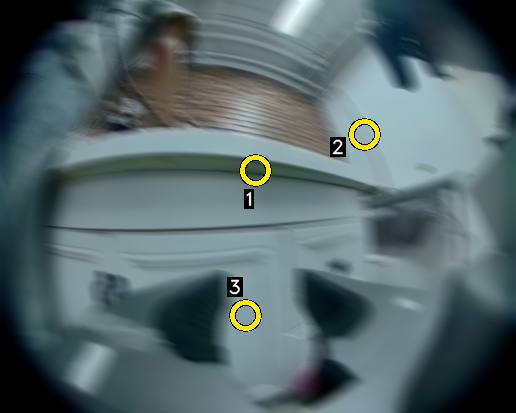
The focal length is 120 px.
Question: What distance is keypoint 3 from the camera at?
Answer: 159 millimeters

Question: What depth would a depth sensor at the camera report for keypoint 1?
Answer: 202 millimeters

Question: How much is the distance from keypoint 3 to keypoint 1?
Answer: 243 millimeters

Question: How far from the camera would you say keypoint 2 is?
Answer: 942 millimeters

